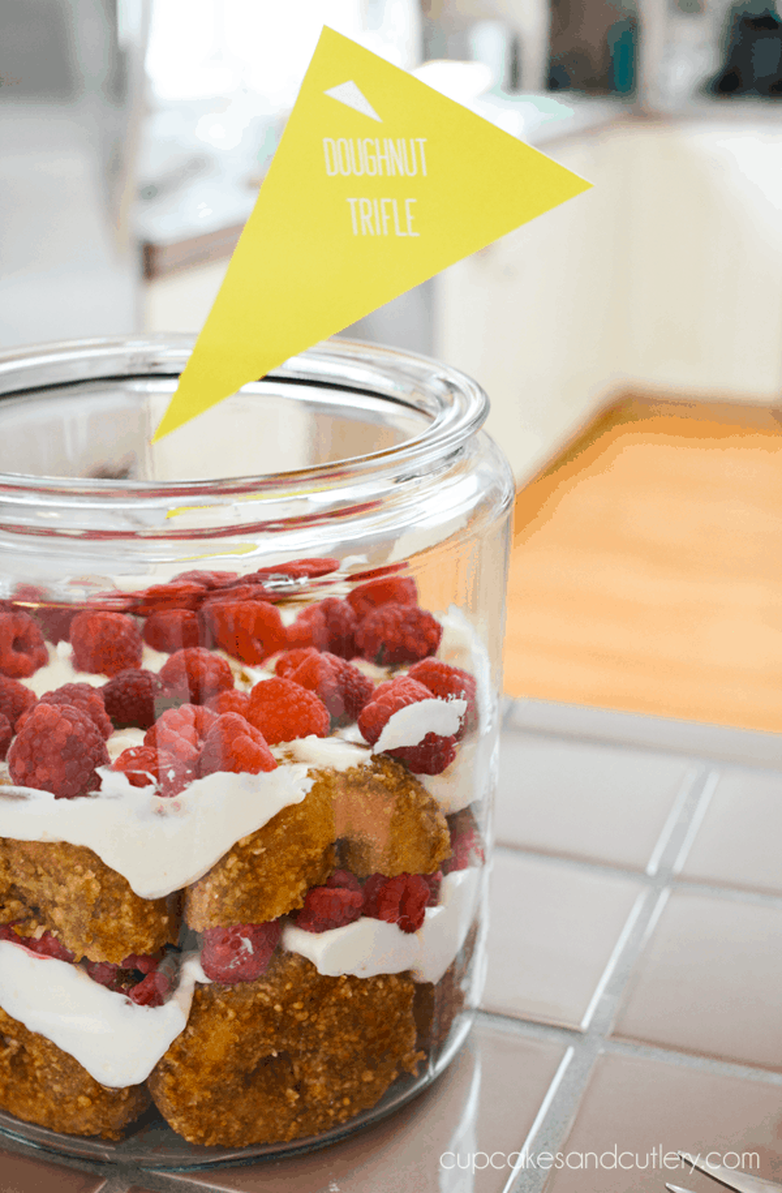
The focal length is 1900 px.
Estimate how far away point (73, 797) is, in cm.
43.8
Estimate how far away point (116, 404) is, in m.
0.56
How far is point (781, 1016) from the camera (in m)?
0.52
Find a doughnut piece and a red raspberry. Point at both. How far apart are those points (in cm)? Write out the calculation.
Doughnut piece: at (284, 1055), depth ≈ 45.5 cm
Red raspberry: at (57, 751), depth ≈ 43.7 cm
Offset across the image ≈ 9.0 cm
Depth offset = 45.5 - 43.7 = 1.8 cm
Total distance = √(offset across the image² + depth offset²) = √(9.0² + 1.8²) = 9.2 cm
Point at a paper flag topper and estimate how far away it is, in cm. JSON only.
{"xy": [359, 217], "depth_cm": 46.8}
